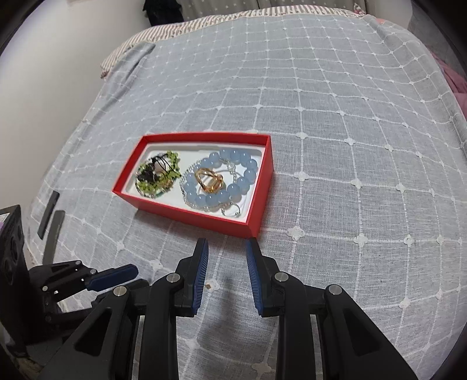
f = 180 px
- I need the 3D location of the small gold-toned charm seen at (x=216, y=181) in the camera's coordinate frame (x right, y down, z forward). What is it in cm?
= (-1.0, -1.3, 14.9)
